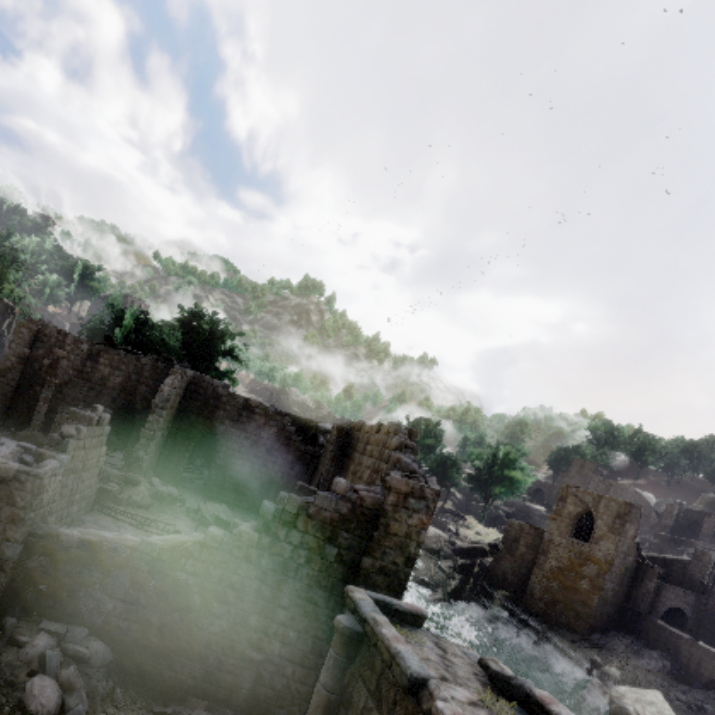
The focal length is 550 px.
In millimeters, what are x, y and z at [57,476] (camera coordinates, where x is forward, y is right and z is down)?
(13413, -8062, 3215)

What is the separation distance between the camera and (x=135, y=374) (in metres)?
32.3

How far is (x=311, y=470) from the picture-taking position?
33012 mm

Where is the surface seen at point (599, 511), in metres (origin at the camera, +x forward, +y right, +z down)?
(46.92, 19.68, 13.08)

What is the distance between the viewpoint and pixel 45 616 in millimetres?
12333

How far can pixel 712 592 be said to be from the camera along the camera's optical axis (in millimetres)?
48088

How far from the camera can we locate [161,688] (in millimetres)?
12621

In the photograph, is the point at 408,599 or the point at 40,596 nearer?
the point at 40,596

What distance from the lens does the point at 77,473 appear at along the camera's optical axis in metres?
16.5

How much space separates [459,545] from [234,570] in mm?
50829

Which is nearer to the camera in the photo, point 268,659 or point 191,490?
point 268,659

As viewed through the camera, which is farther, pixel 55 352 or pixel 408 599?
pixel 408 599

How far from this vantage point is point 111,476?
77.0ft

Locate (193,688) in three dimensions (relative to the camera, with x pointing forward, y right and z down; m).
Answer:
(12.88, -4.28, 8.69)

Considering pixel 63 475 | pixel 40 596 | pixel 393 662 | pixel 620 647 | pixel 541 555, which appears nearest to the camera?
pixel 393 662

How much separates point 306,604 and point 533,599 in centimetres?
4057

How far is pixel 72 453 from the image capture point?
50.4 ft

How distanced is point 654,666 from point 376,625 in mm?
40858

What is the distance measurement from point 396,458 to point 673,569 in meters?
47.4

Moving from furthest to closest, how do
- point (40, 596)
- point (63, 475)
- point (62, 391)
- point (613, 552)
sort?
point (613, 552)
point (62, 391)
point (63, 475)
point (40, 596)

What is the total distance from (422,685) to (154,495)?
2042 cm

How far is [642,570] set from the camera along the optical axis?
152ft

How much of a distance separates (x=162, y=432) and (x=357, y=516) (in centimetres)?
1913
